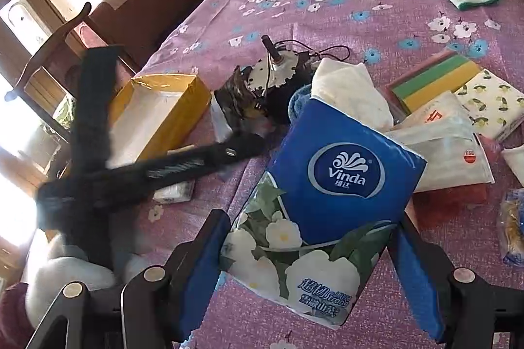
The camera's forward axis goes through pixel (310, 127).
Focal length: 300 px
Express the location of the blue-and-white tissue pack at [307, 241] relative to the camera as a 3D vector in inches, with the axes being x right, y down, z forward. Answer: (0.0, 1.4, 3.8)
